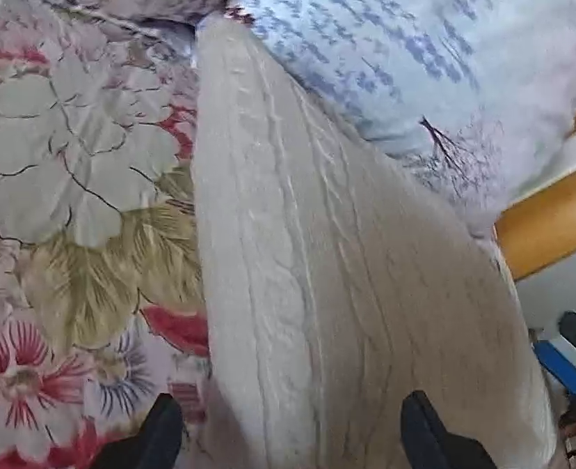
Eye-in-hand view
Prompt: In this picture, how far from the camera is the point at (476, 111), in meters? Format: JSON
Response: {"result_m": 0.315}

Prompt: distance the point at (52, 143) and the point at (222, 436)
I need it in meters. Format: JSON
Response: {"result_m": 0.124}

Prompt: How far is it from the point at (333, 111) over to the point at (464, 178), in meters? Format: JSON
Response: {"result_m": 0.151}

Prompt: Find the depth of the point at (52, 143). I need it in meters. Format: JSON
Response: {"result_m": 0.142}

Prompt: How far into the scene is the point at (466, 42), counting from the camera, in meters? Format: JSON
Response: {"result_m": 0.276}

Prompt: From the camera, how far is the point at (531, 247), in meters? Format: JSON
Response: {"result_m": 1.530}

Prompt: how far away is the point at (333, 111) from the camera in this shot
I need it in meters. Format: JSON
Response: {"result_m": 0.282}

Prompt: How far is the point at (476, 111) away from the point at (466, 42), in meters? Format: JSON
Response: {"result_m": 0.062}

